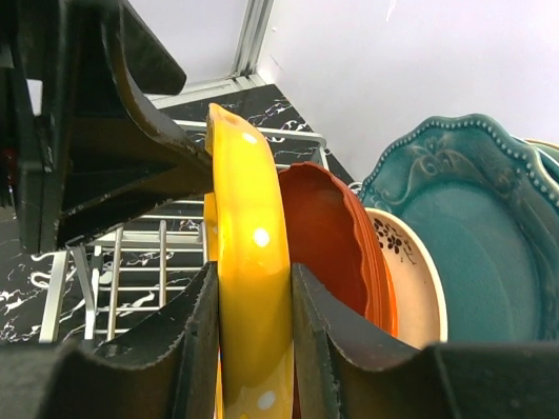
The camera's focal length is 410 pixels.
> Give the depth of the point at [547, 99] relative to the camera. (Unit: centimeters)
Its depth is about 42.4 cm.
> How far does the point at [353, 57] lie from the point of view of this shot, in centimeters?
Roughly 60.3 cm from the viewpoint.
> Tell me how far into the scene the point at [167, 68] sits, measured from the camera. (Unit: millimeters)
Somewhere near 203 mm.
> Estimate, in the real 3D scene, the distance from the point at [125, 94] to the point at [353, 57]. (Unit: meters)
Close to 0.551 m.
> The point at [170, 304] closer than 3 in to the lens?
no
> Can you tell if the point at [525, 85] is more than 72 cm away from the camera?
no
